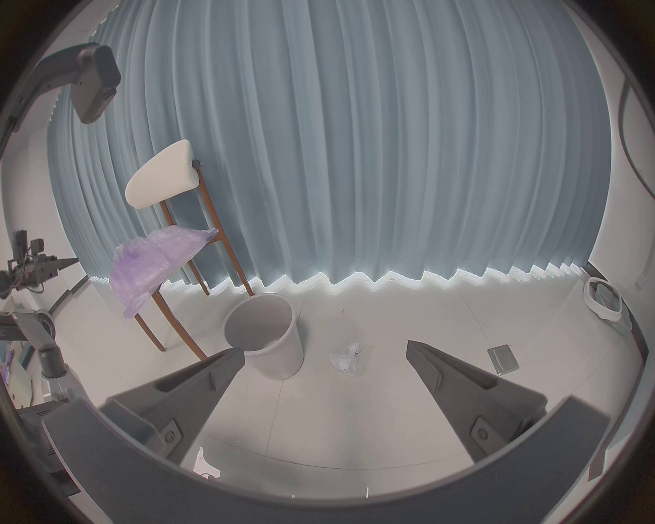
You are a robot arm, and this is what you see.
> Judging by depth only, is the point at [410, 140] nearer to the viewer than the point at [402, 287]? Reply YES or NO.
YES
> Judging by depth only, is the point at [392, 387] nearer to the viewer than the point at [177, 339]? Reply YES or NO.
YES
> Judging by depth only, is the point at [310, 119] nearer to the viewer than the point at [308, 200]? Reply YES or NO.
YES
